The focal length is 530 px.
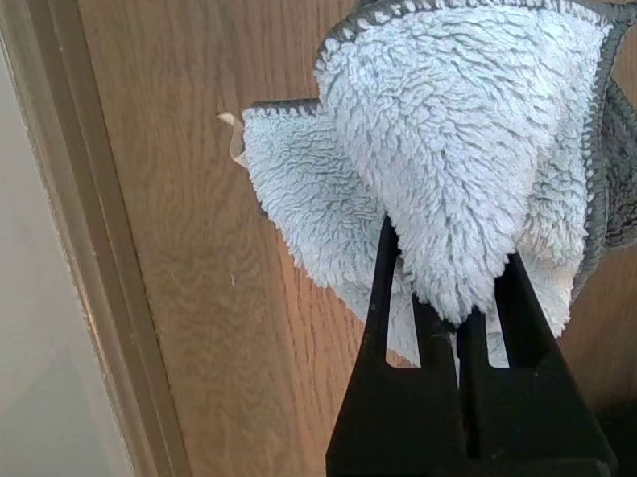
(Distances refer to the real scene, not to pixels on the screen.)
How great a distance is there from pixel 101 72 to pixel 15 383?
256mm

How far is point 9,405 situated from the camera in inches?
16.98

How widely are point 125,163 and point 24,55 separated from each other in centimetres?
11.6

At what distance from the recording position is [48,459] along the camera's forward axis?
477mm

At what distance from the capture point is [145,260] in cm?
55.2

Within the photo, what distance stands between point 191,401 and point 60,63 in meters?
0.382

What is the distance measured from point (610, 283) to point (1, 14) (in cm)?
54.8

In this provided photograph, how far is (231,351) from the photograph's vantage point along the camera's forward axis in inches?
23.22

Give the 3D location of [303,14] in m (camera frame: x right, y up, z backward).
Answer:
(-0.011, 0.178, -0.419)

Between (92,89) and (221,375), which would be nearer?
(92,89)

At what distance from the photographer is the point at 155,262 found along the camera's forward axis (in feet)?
1.808

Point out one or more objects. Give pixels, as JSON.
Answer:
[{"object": "fluffy pale cloth", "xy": [461, 146]}]

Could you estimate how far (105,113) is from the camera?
48.2 centimetres

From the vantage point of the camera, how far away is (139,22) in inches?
17.34

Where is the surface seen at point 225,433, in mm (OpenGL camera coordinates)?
(-108, -233, -647)

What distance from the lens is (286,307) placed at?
552 mm

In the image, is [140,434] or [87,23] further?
[140,434]
